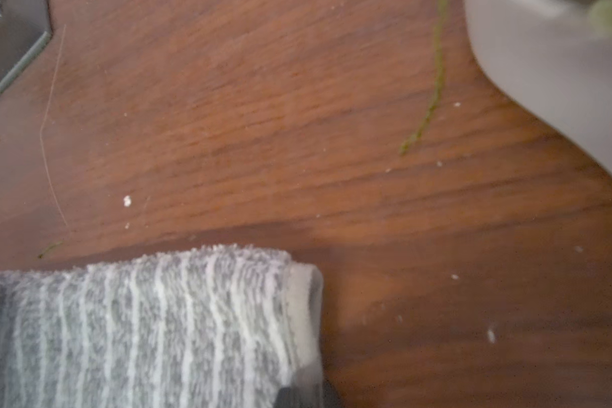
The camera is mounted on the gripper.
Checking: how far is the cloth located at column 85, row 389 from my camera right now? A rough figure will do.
Approximately 115 mm.

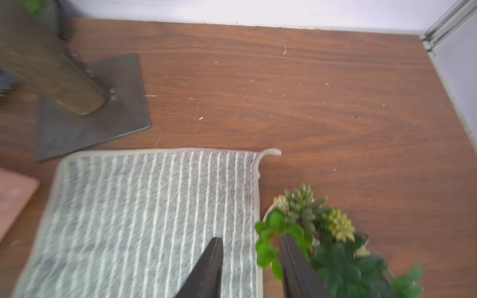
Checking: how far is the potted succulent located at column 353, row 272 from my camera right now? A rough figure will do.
Approximately 137 mm.

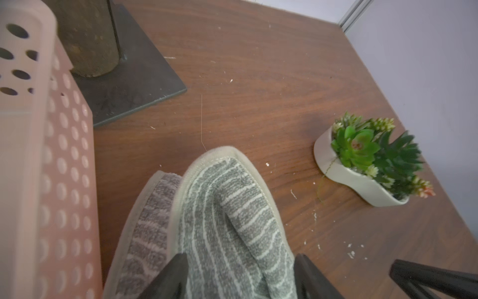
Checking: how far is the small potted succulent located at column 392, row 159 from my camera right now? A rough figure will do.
Approximately 243 mm.

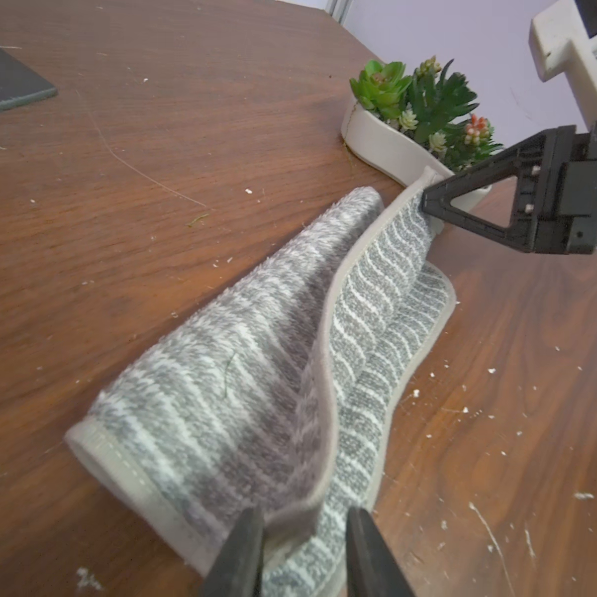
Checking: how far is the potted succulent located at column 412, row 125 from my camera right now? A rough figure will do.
Approximately 327 mm.

